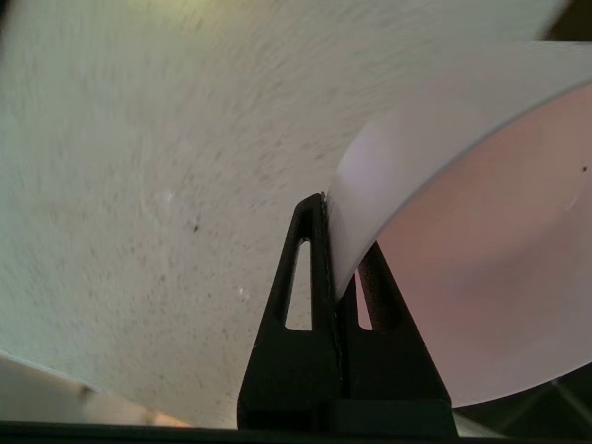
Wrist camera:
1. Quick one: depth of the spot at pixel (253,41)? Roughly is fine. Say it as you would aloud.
Twenty-five centimetres.
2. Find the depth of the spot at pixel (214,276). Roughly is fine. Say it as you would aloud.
Twenty-nine centimetres.
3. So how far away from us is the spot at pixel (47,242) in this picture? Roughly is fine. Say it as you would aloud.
Twenty-seven centimetres.
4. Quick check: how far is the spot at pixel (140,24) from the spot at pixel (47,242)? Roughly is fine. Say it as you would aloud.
Fifteen centimetres.
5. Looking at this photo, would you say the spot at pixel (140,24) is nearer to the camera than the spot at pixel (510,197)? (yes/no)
No.
